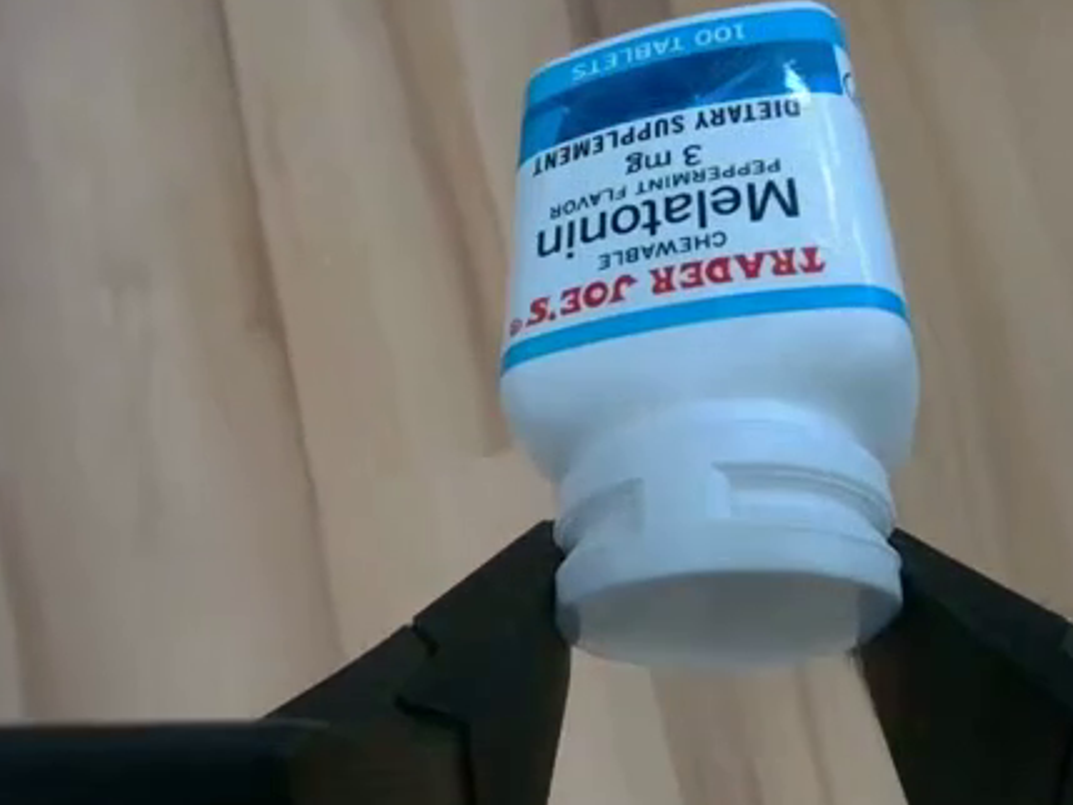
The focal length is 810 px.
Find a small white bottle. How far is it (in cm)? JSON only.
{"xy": [709, 361], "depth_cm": 8.6}
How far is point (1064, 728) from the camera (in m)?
0.061
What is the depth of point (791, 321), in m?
0.086
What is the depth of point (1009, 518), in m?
0.232
